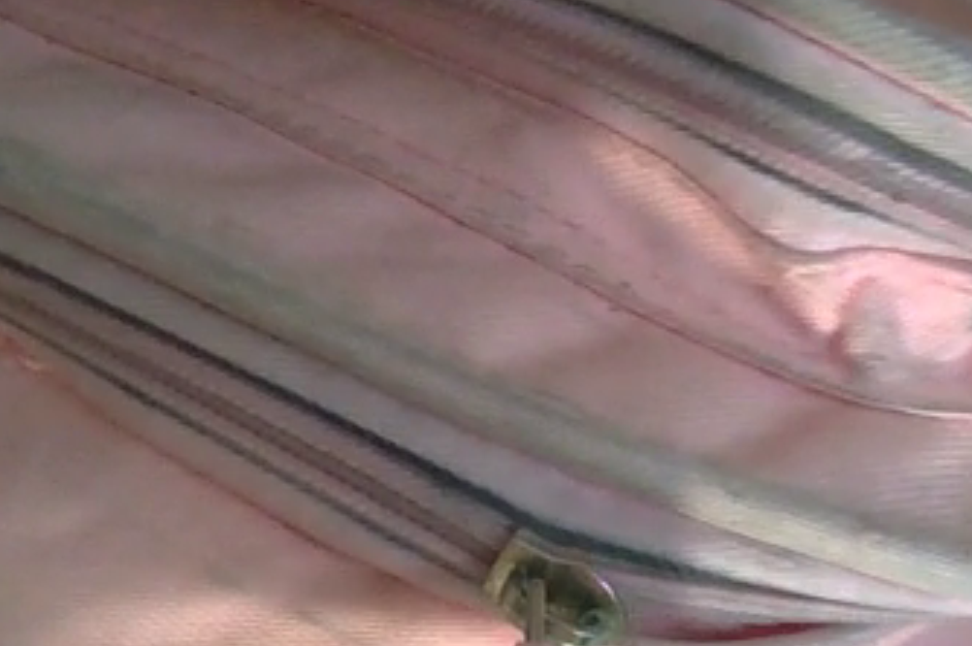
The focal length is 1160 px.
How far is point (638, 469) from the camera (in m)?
0.114
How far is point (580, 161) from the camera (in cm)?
13.1
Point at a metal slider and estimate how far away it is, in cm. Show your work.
Pixel: (557, 597)
Endpoints: (492, 566), (619, 637)
Span in the image = √((619 - 492)² + (637 - 566)²) = 145 px
True span ≈ 1.5 cm
Distance = focal length × true span / span in the image = 1160 × 1.5 / 145 = 12.0 cm
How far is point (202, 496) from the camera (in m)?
0.132
